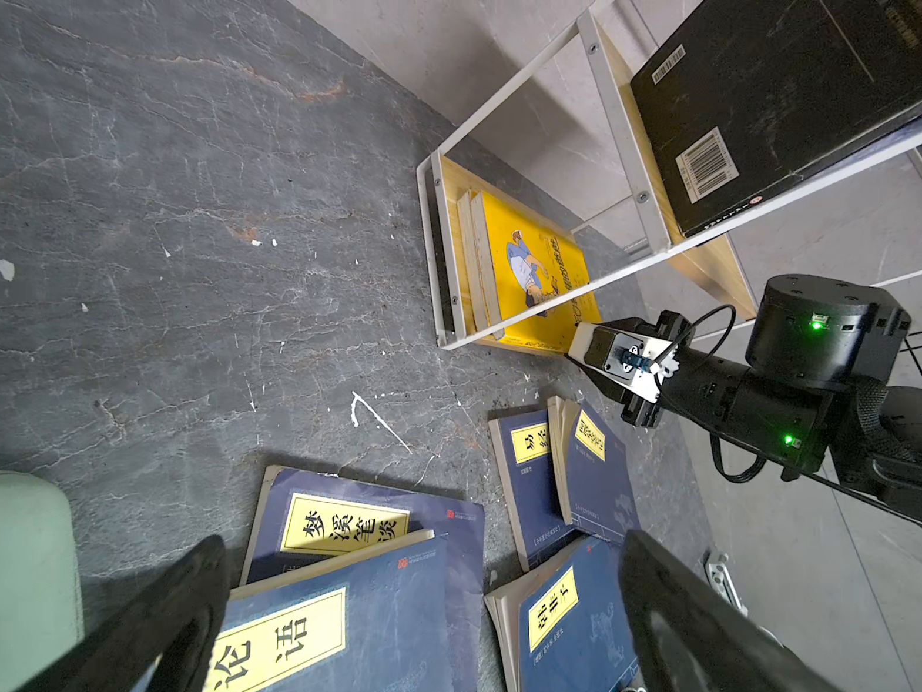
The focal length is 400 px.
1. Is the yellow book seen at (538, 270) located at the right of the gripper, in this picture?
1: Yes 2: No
1
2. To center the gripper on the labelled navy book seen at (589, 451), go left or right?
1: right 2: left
1
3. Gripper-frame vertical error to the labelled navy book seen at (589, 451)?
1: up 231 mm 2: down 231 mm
2
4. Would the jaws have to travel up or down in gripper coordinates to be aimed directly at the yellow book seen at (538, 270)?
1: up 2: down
2
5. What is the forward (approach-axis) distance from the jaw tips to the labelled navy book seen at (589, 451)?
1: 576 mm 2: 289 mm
2
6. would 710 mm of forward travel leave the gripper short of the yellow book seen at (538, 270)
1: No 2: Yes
1
